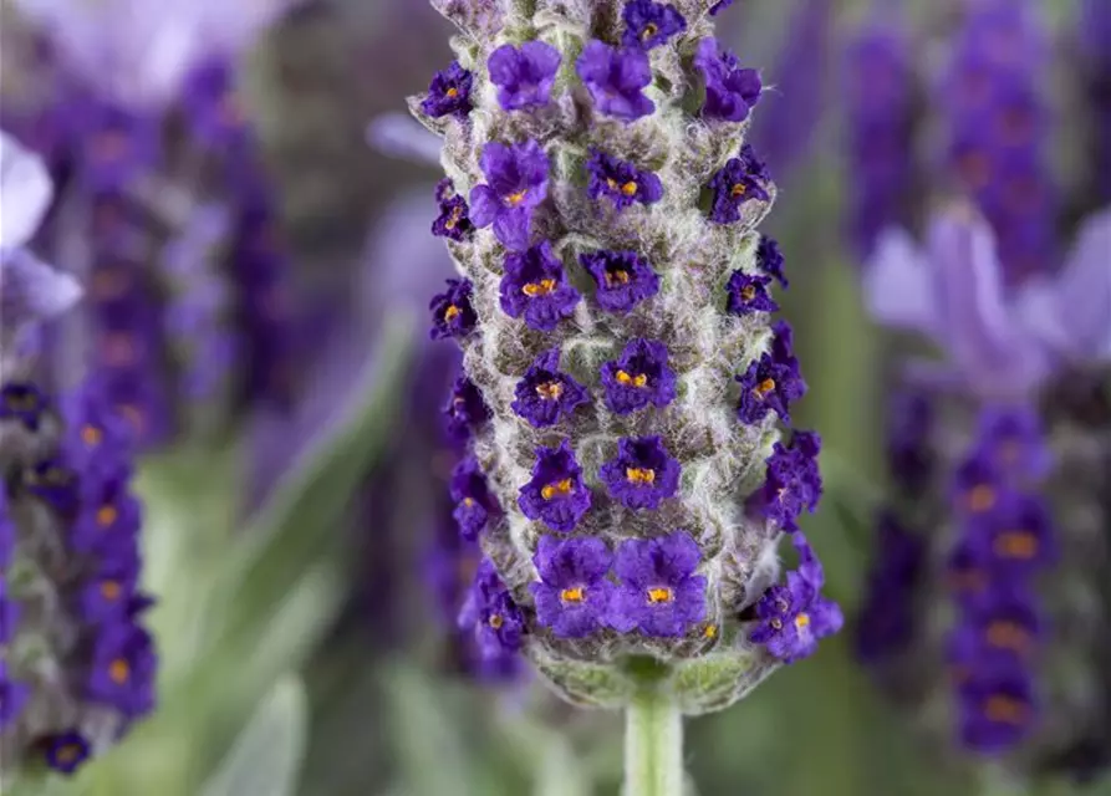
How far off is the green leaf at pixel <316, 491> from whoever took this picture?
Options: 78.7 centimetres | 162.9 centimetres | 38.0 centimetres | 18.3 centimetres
18.3 centimetres
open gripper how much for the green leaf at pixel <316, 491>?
0.5 centimetres
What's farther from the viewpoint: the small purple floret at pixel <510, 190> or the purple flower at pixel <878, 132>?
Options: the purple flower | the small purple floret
the purple flower
